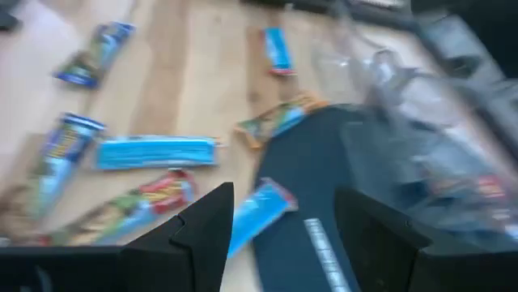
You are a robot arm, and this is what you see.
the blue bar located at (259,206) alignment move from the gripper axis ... 12 millimeters left, then 79 millimeters down
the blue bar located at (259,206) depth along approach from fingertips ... 110 millimeters
